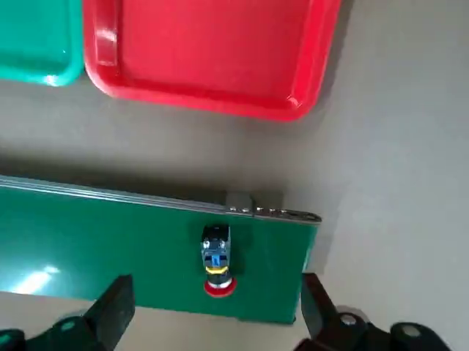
Work out how much the end effector should move sideways and vertically to point at the red tray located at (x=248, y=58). Reply in plain English.
Needs 0.9 inches to the right and 6.8 inches up to point at the red tray.
I need the approach-axis distance from the fingertips to the red tray. Reply in plain English.
About 7.8 inches.
